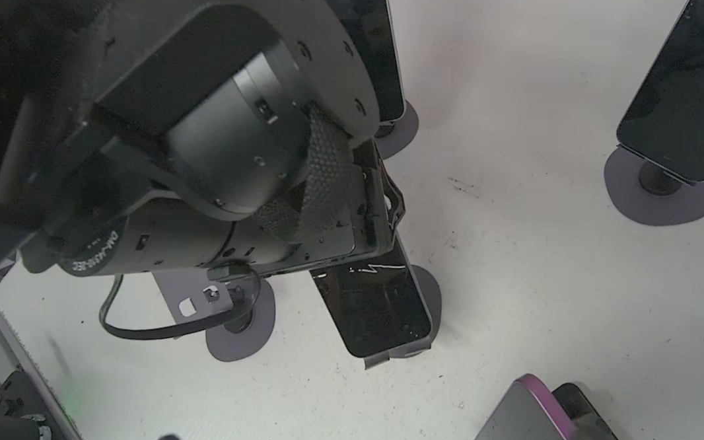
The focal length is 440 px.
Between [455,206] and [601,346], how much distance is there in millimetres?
166

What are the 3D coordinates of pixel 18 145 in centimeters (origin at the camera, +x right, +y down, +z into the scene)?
(-9.9, -2.1, 13.3)

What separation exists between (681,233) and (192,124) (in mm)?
386

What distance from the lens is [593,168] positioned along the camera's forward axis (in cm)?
39.9

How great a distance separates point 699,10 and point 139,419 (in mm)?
576

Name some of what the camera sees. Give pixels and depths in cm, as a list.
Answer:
- dark-screened smartphone (373,314): 34.1 cm

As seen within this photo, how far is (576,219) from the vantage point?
386mm

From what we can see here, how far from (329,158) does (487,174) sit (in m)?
0.342

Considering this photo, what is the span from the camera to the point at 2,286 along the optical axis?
0.630 metres

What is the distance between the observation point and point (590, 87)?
1.425ft

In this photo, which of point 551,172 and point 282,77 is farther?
point 551,172

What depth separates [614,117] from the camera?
41.2 cm

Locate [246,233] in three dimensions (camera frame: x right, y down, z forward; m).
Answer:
(-0.046, 0.006, 0.198)

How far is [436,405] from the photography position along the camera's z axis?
36.4cm

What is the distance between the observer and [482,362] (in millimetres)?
365

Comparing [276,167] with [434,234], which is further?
[434,234]

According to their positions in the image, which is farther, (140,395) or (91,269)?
(140,395)

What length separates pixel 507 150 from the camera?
0.438 m
